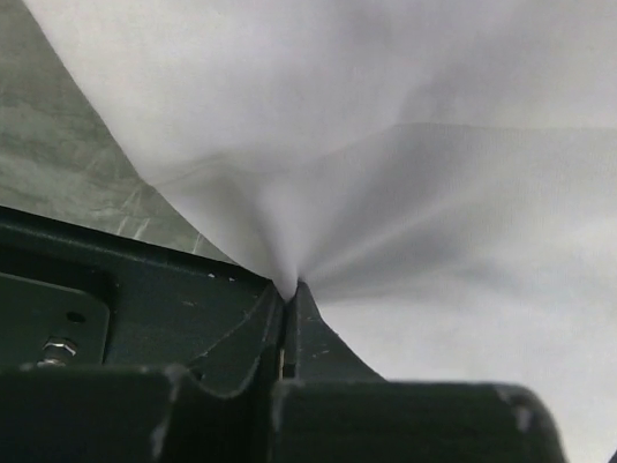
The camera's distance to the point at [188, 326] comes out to 6.3 in.
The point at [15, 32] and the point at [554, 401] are 8.1 in apart.
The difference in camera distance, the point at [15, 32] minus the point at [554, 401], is -3.3 in.
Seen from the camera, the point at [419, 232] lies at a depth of 5.0 in.
